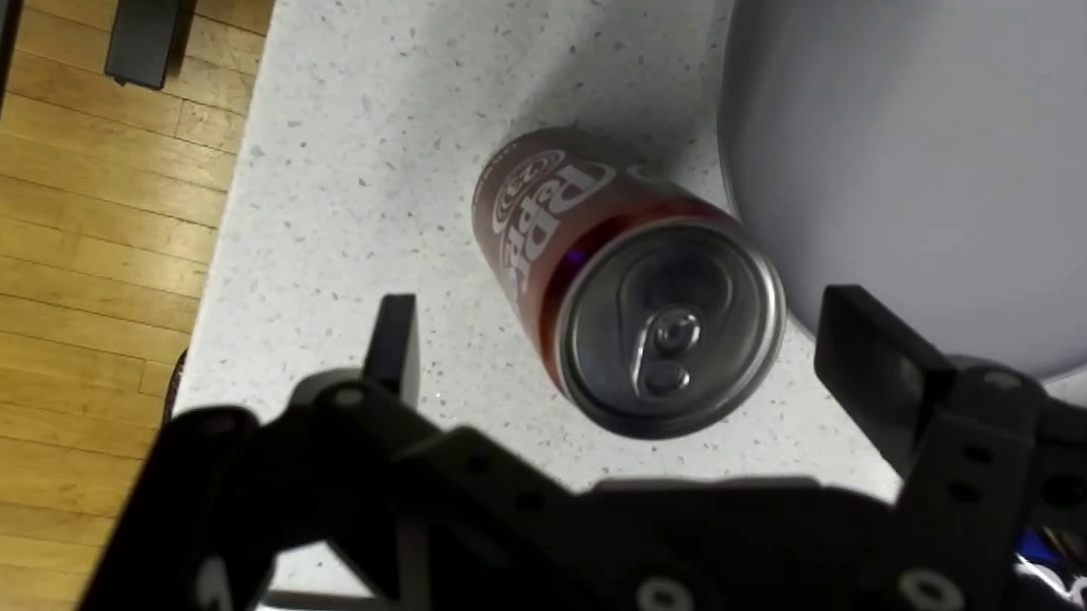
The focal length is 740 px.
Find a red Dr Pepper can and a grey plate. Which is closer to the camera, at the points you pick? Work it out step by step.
Red Dr Pepper can: pixel (641, 286), depth ≈ 15.9 cm
Grey plate: pixel (923, 87), depth ≈ 27.0 cm
Depths: 15.9 < 27.0
Closer to the camera: red Dr Pepper can
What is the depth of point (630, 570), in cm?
7.2
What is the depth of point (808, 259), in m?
0.28
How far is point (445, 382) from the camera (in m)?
0.28
